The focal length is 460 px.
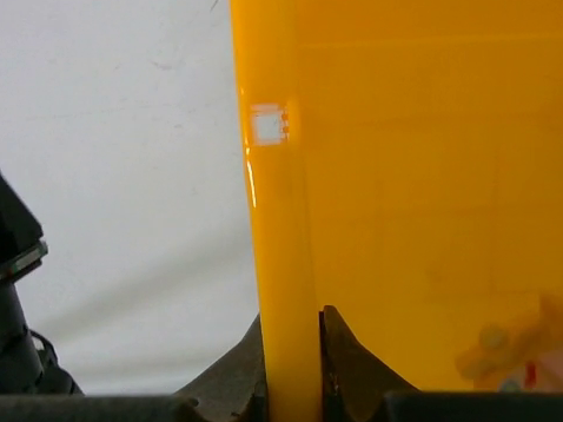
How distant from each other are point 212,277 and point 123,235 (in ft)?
0.511

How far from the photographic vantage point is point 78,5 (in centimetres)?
62.5

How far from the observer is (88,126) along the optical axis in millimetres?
679

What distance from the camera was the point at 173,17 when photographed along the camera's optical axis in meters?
0.633

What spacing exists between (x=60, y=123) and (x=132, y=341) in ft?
1.238

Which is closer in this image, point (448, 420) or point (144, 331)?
point (448, 420)

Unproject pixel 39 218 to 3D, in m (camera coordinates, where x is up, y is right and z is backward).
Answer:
(-0.013, -0.370, -0.724)

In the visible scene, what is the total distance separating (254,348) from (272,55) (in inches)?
2.39

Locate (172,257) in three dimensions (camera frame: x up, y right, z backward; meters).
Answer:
(-0.076, -0.175, -0.753)

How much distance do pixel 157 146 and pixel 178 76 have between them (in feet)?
0.345

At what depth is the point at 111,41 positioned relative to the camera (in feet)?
2.107

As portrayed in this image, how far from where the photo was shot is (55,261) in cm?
74.7

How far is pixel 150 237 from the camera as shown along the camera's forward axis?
740 mm

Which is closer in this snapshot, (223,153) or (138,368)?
(223,153)

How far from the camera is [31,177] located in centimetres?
70.2

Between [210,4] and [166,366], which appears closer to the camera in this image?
[210,4]

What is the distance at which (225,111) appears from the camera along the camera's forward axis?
681 mm
